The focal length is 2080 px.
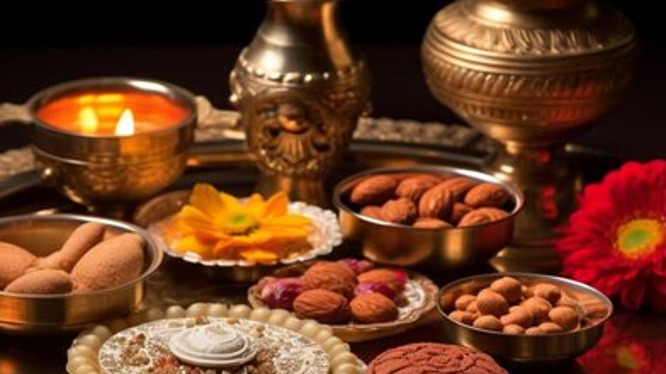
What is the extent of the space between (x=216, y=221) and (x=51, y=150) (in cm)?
21

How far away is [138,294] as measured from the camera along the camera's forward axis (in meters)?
1.97

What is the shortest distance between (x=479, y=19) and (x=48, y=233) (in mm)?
505

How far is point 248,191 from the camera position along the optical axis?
2.38 meters

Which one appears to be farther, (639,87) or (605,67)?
(639,87)

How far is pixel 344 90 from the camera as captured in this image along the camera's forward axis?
87.4 inches

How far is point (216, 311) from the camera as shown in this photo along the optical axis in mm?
1964

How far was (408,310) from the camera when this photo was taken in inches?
79.0

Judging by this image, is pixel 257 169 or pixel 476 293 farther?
pixel 257 169

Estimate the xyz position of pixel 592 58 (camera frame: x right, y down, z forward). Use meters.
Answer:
(0.27, -0.13, 2.15)

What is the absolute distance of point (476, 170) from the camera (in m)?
2.32

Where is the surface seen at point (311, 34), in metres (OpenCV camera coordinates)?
(-0.02, -0.16, 2.20)

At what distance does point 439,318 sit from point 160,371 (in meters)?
0.34

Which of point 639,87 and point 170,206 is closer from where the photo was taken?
point 170,206

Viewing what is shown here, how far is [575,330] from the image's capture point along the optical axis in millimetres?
1893

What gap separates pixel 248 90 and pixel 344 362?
46 cm

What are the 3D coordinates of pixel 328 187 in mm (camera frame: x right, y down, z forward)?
(-5, 1, 2338)

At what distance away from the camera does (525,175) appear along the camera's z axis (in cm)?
227

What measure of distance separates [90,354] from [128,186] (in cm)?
40

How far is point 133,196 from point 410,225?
0.33 meters

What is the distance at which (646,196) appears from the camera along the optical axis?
2128 millimetres
